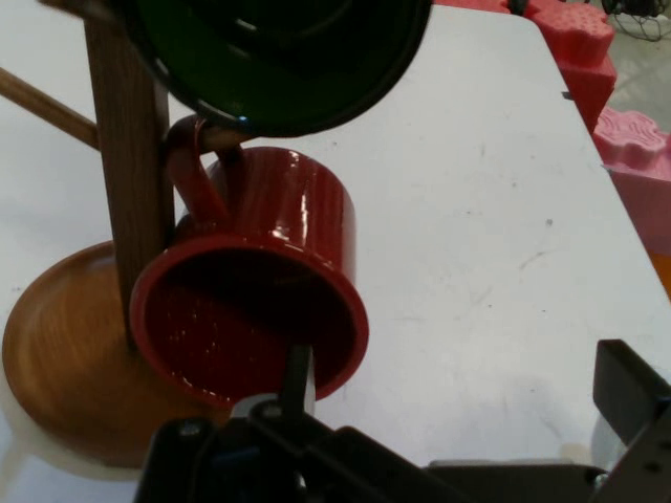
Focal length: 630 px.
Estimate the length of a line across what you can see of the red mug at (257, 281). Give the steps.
True span ~ 12.1 cm
Endpoints: (230, 406), (286, 150)
Span in pixels = sqrt((286 - 230)**2 + (406 - 150)**2) = 262 px
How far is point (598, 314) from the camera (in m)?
0.42
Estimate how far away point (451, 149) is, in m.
0.55
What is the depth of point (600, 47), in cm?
90.0
